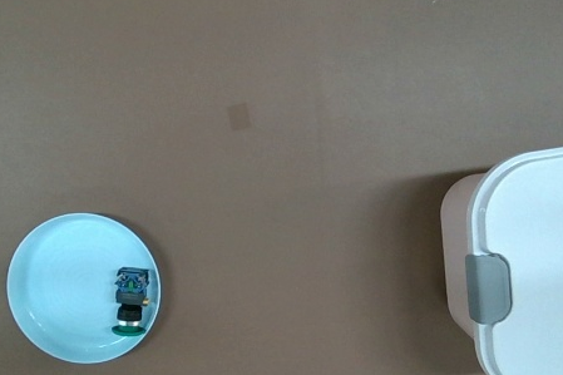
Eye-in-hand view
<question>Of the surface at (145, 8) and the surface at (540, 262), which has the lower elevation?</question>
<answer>It's the surface at (145, 8).</answer>
